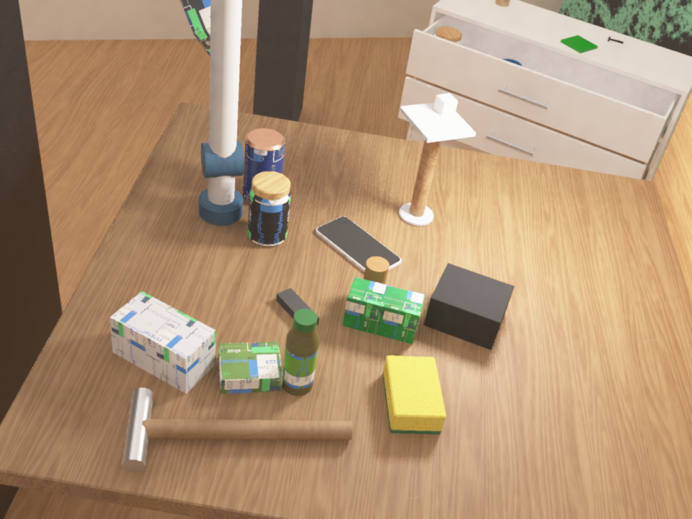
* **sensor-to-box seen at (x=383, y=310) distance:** 1.18 meters.
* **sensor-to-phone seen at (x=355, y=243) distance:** 1.36 meters.
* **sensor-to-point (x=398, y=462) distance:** 1.05 meters.
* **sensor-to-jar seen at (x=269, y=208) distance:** 1.28 meters.
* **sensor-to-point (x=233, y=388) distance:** 1.09 meters.
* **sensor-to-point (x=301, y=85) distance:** 3.34 meters.
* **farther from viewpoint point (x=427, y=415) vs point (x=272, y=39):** Point (x=272, y=39).
